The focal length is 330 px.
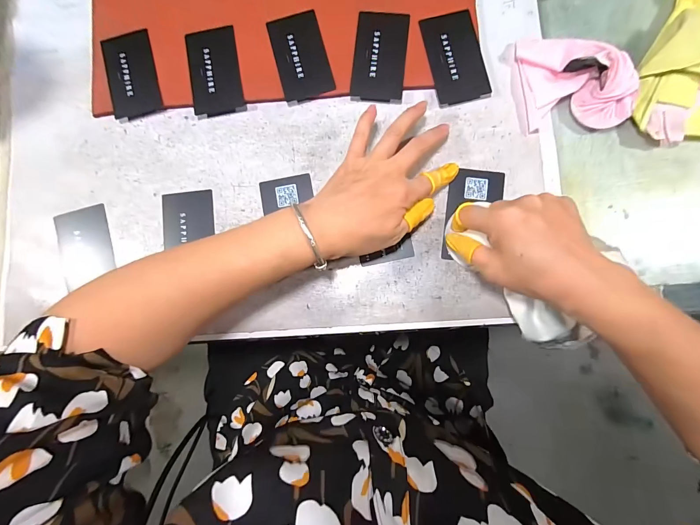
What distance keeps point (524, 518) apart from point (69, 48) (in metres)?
0.53

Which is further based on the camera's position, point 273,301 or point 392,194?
point 273,301

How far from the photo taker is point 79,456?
17.1 cm

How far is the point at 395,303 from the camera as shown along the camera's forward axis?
0.987ft

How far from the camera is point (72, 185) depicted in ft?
1.08

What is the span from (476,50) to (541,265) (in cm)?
22.3

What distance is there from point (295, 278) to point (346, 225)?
8.8 cm

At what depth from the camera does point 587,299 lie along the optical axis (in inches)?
8.59

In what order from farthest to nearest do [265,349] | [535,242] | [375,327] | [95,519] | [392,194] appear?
[265,349]
[375,327]
[392,194]
[535,242]
[95,519]

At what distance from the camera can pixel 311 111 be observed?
1.062 ft

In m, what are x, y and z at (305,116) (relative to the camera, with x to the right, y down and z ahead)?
(-0.044, -0.144, 0.324)

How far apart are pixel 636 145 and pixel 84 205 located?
536 mm

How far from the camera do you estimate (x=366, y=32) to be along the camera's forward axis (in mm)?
319

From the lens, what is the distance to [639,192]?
305mm

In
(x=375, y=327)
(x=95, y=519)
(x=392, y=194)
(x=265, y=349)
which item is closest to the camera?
(x=95, y=519)

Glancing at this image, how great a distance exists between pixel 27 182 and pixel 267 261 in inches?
11.82

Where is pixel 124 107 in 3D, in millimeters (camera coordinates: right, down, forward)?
(-224, -155, 328)

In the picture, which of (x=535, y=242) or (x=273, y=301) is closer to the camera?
(x=535, y=242)

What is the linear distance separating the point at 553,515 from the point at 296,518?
0.462 feet

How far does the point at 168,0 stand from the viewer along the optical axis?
33.7 centimetres

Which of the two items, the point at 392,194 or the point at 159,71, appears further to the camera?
the point at 159,71

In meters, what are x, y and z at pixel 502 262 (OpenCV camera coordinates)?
(0.113, 0.000, 0.243)

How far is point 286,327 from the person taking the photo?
305mm
